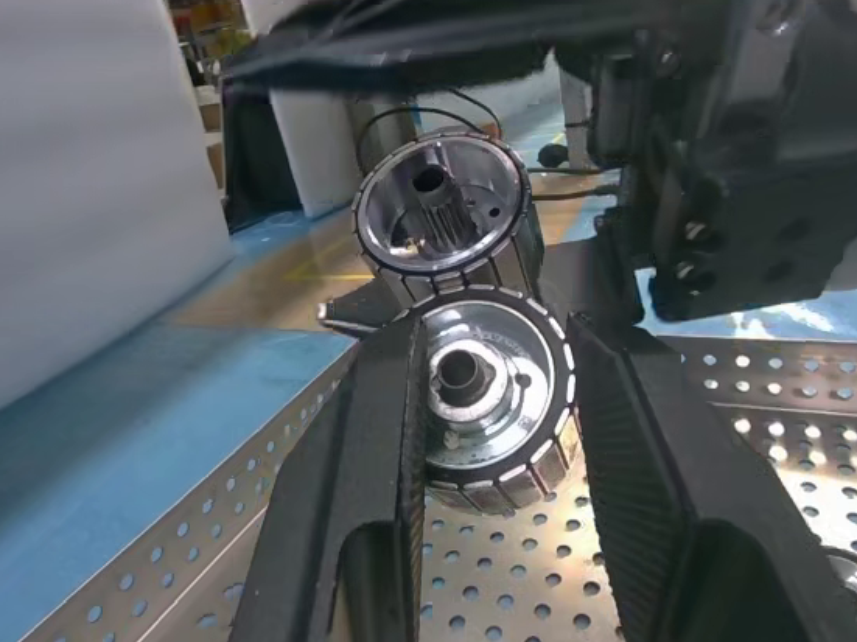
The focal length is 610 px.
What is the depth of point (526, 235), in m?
0.108
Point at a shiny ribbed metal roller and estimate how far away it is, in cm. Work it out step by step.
Location: (444, 215)
Opposite edges: (353, 227), (534, 209)
Span in pixels = √((534 - 353)² + (227 - 209)²) = 182 px
Physical span ≈ 3.3 cm
Depth = focal length · physical span / span in pixels = 610 · 3.3 / 182 = 11.1 cm
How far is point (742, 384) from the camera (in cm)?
31.3
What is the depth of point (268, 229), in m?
0.881
